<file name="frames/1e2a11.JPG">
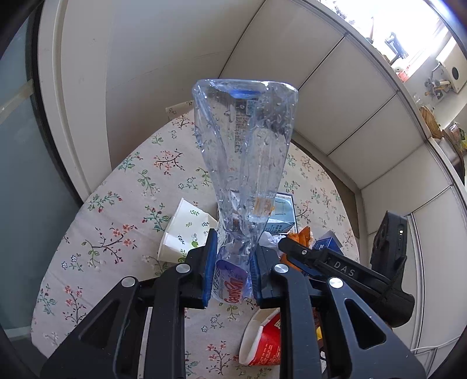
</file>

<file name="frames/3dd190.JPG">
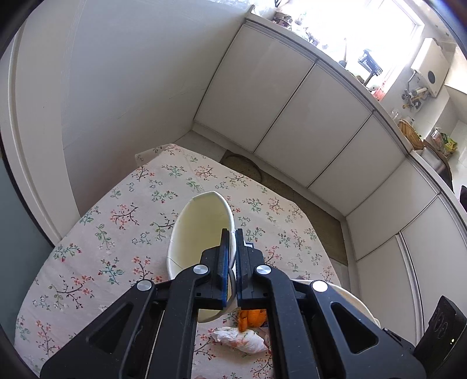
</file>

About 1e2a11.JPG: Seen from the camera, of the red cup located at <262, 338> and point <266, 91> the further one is the red cup located at <262, 338>.
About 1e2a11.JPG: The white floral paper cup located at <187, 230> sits 8in from the camera.
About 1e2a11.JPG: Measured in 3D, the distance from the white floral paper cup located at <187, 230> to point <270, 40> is 36in.
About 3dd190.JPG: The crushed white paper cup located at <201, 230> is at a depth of 6in.
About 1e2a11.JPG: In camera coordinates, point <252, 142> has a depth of 3in.
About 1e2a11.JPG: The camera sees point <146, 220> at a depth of 9in.
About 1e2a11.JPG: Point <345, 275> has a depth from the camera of 5in.
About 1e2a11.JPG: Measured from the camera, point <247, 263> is 4in away.
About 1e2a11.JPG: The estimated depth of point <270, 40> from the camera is 25in.
